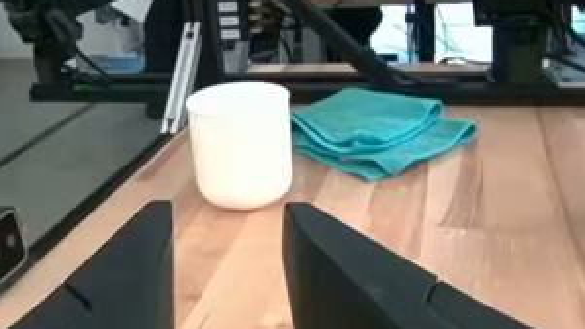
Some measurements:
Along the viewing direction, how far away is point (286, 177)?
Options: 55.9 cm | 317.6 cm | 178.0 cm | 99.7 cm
55.9 cm

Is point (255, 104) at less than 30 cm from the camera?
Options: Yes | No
No

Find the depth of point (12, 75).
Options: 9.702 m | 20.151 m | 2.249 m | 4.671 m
4.671 m

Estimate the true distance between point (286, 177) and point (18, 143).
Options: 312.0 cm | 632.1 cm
312.0 cm

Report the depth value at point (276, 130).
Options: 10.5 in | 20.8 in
20.8 in

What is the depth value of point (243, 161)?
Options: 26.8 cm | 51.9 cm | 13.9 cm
51.9 cm

